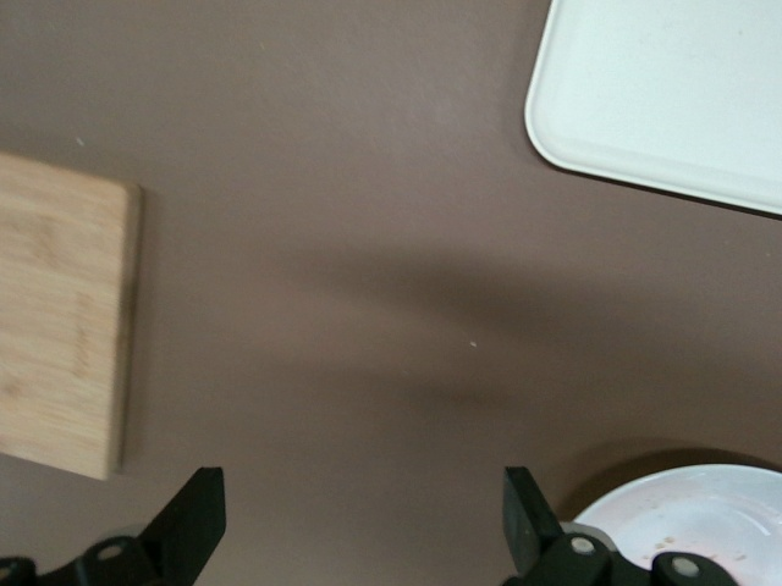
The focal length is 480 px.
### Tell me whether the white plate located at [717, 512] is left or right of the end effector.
right

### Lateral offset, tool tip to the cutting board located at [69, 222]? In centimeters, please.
21.9 to the left

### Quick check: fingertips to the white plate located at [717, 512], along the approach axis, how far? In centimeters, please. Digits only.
16.3

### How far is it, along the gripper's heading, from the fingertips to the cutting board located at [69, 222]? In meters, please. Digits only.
0.175

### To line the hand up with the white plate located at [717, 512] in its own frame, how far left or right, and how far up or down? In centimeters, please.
24.1 to the right, 10.6 down

